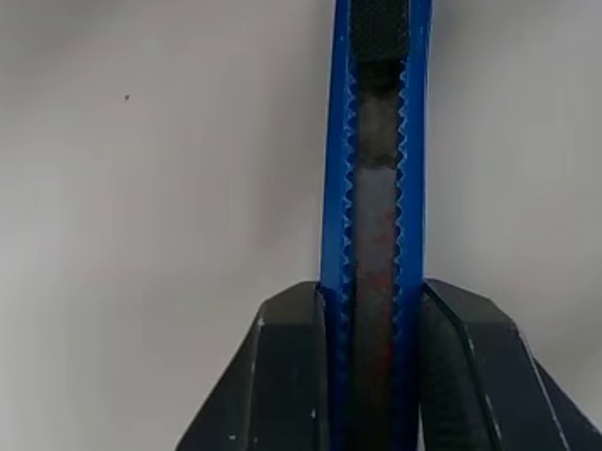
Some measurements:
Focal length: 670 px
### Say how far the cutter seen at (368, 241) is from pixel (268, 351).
I get 2.9 centimeters.

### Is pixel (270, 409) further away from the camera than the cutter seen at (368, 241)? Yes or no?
No

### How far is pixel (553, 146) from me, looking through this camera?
10.1 centimeters, roughly.

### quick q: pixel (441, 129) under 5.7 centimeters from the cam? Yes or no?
No

